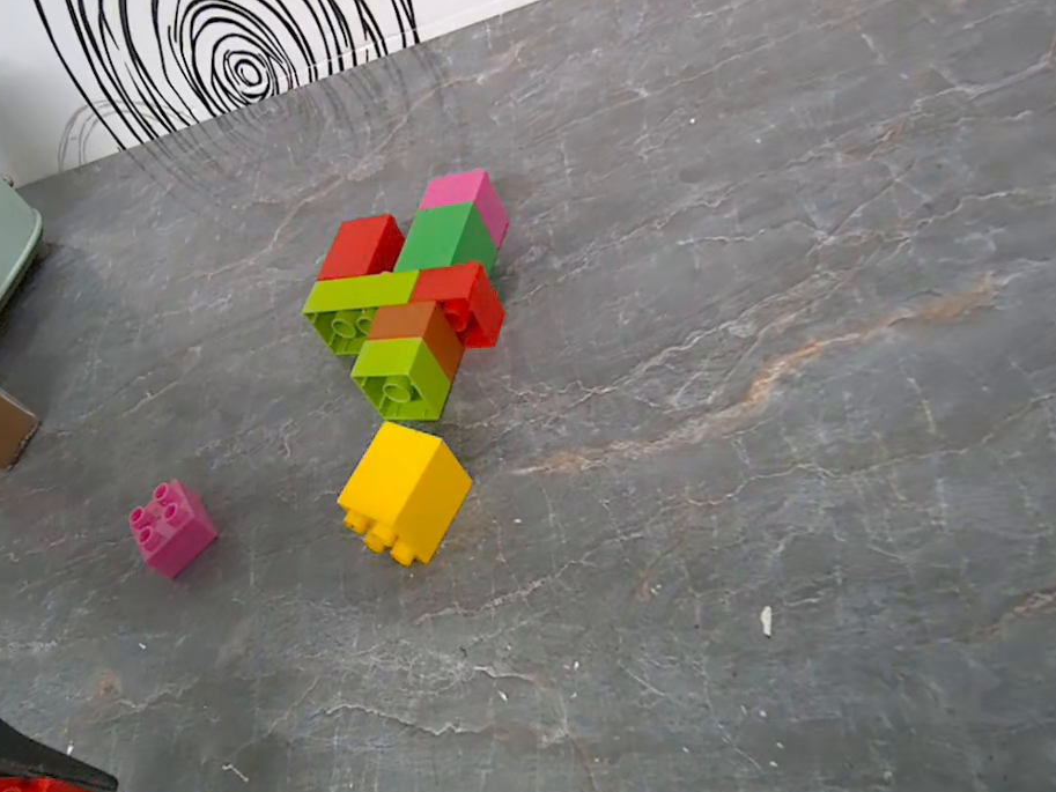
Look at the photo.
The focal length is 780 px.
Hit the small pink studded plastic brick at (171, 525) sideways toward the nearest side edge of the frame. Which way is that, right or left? Left
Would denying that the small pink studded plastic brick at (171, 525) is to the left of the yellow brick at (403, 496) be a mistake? Yes
